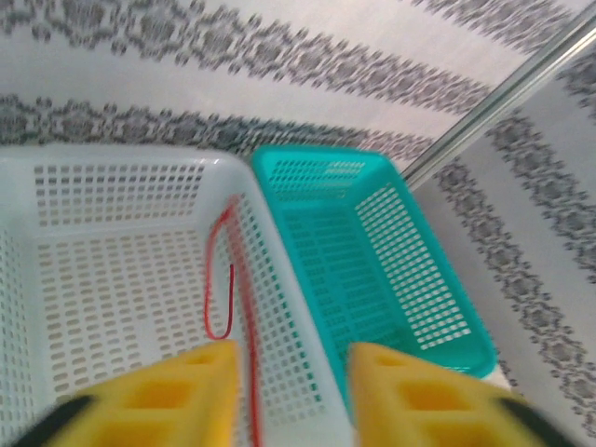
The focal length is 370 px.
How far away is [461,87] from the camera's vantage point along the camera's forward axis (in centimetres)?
59.2

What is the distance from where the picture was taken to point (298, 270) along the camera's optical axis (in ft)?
1.291

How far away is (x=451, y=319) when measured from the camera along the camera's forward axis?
0.512m

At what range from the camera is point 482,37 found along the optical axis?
0.504 metres

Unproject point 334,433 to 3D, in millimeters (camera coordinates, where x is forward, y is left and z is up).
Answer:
(325, -38, -185)

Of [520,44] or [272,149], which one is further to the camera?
[520,44]

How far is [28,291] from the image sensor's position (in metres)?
0.342

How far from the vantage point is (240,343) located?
0.416 m

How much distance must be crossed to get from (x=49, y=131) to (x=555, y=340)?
799 mm

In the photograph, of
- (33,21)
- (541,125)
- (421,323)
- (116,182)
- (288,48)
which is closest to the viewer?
(33,21)

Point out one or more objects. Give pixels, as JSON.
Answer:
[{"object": "red cable", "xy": [231, 298]}]

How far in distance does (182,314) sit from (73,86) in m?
0.257

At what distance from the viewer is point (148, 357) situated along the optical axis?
14.56 inches

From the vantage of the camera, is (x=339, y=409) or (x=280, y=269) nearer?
(x=339, y=409)

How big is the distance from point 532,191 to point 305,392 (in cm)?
53.3

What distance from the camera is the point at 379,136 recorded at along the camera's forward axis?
0.641 meters

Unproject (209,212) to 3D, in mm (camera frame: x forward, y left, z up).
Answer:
(461, 104, 17)

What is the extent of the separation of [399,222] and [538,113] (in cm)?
30.7
